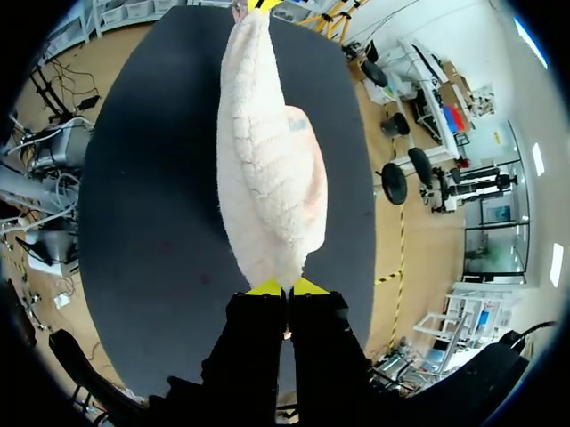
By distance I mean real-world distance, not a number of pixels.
point (440, 204) / point (210, 174) distance: 285cm
measured depth of point (313, 97): 42cm
depth to point (328, 258): 39cm
distance between point (328, 258) and point (390, 270): 149cm
